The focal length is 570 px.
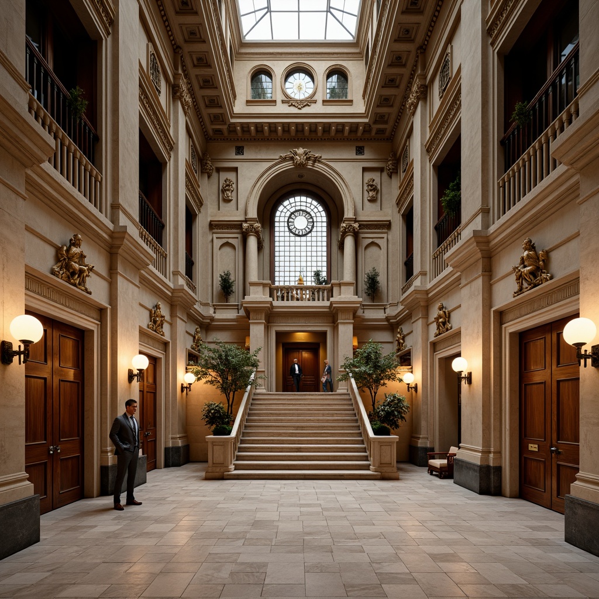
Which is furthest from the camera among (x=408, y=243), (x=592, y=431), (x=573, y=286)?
(x=408, y=243)

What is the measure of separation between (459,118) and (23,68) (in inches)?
397

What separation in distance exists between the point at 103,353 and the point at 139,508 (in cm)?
297

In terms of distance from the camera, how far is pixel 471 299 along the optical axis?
12031mm

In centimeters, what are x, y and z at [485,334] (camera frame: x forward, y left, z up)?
(1132, -369, -69)

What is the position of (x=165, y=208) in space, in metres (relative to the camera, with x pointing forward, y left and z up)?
(16.55, 3.90, 2.64)

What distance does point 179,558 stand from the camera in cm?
646

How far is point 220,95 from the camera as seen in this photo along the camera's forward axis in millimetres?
20172

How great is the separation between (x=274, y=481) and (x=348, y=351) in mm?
8277

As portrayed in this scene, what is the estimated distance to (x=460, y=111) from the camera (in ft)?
45.0

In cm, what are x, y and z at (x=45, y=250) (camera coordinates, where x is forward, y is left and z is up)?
(848, 378, 73)

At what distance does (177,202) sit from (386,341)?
9782 mm

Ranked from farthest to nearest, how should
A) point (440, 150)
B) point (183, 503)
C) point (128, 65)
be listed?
1. point (440, 150)
2. point (128, 65)
3. point (183, 503)

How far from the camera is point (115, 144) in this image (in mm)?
11461

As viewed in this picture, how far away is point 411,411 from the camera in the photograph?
17.5 metres

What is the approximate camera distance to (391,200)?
2281cm

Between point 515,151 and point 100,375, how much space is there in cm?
902

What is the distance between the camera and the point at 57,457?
30.2 feet

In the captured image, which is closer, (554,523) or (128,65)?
(554,523)

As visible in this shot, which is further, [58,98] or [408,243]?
[408,243]

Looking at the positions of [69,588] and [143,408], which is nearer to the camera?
[69,588]

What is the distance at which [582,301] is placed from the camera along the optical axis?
7254 millimetres

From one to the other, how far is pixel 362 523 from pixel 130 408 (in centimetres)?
426
